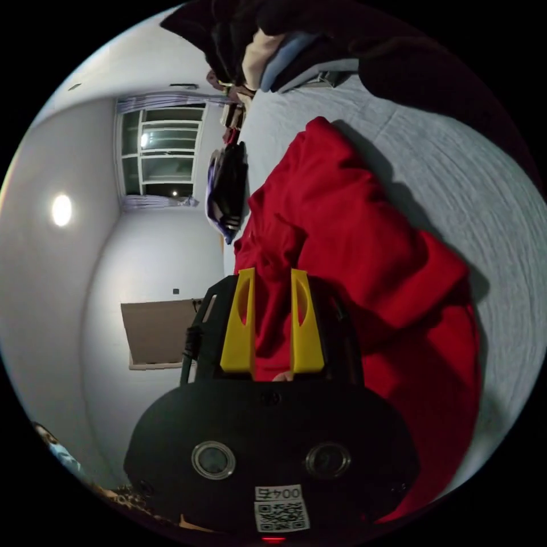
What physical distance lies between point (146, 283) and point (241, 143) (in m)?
3.007

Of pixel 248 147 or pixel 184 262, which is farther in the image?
pixel 184 262

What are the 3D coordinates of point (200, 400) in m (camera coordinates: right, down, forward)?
(-0.026, 0.042, 0.042)

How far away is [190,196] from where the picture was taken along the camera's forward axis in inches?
127.83

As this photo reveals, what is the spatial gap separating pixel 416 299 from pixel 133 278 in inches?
138.66

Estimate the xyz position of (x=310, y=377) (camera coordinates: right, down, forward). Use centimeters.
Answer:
(1.5, 4.3, 6.1)

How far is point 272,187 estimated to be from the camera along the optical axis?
0.265 m

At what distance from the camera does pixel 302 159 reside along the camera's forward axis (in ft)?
0.534

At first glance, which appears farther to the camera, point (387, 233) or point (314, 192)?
point (314, 192)

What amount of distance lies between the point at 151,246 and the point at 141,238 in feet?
1.093

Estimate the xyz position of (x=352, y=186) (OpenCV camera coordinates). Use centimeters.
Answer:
(6.1, -7.3, 10.5)

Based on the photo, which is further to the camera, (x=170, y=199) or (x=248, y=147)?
(x=170, y=199)

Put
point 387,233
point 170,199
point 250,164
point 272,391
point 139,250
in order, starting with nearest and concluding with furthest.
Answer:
1. point 272,391
2. point 387,233
3. point 250,164
4. point 139,250
5. point 170,199

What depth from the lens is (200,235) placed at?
10.441ft

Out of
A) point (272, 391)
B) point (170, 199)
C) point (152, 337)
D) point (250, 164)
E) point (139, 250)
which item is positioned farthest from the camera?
point (170, 199)

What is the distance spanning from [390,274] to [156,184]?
4383 millimetres

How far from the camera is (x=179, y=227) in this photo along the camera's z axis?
3050 mm

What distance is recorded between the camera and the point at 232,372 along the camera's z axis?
0.060 metres

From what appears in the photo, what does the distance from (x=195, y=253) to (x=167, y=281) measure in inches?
31.25

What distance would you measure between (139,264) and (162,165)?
7.226ft

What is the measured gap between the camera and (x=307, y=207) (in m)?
0.148

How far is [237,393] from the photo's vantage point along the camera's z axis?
0.149 ft

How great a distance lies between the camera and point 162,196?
286.8 cm
